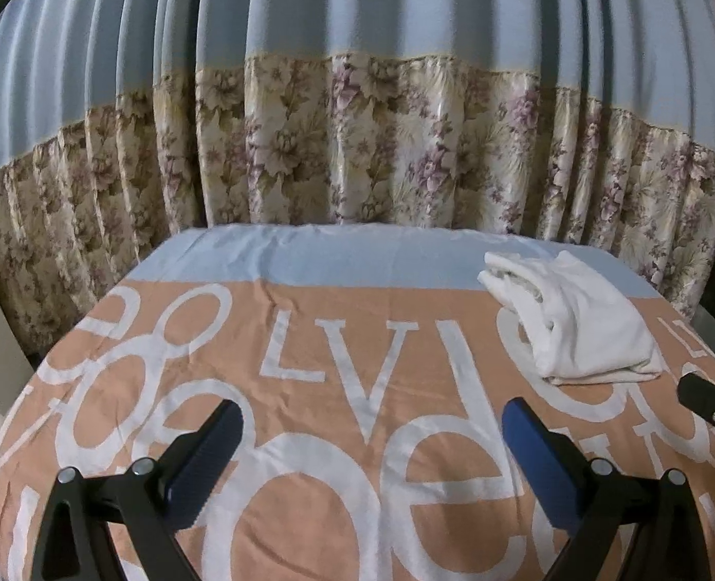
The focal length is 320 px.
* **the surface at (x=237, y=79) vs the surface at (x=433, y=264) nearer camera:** the surface at (x=433, y=264)
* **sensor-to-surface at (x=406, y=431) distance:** 9.1 in
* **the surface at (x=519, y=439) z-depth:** 3.4 in
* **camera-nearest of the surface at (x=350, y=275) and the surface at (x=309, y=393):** the surface at (x=309, y=393)
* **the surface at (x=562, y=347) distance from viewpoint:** 9.9 in
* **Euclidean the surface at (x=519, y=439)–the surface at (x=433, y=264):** 16.4 in
